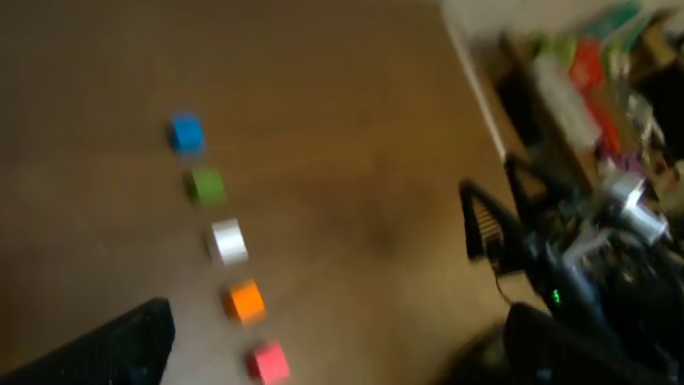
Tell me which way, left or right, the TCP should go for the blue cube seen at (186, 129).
Left
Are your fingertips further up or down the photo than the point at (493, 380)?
Up
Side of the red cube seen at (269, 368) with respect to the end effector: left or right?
Left
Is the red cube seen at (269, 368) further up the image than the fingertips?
No
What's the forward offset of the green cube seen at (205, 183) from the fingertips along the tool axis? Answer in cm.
About 23.1 centimeters
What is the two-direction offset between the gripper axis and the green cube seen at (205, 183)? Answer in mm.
Left: 142 millimeters, down: 70 millimeters
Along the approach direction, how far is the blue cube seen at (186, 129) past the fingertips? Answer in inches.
About 10.3 inches
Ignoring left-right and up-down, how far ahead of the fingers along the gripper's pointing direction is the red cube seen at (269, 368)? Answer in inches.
About 5.5 inches
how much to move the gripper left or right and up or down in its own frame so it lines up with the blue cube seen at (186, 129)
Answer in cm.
Left: 16.8 centimeters, down: 2.5 centimeters
